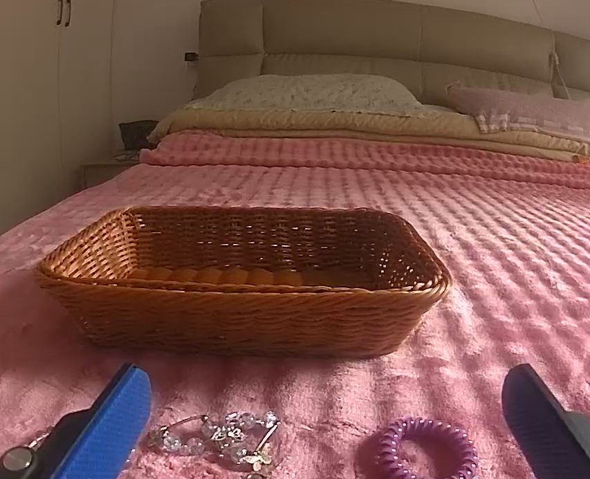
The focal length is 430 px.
How far back from the lens is the spot at (171, 0)? Answer in a sentence.
The camera is 1779 mm from the spot at (171, 0).
Now find how far the spot at (251, 272) is from the spot at (20, 336). Tell me briefly.
Looks like 222 mm.
Which is nearest the camera out of the spot at (436, 30) and the spot at (507, 200)? Answer in a sentence.
The spot at (507, 200) is closer to the camera.
How do the spot at (251, 272) and the spot at (348, 393) compare, which is closer to the camera? Tell me briefly.
Looks like the spot at (348, 393).
If I drew a straight line from the spot at (348, 393) to the spot at (171, 0), how long would it be? Tell me briefly.
Roughly 2081 mm.
How far back from the lens is the spot at (20, 336)? Tell me briefly.
Close to 291 mm.
Is the spot at (388, 397) out past 500 mm from the camera?
no
distance the spot at (507, 200) and the spot at (388, 397)
Answer in a sentence.
The distance is about 652 mm.
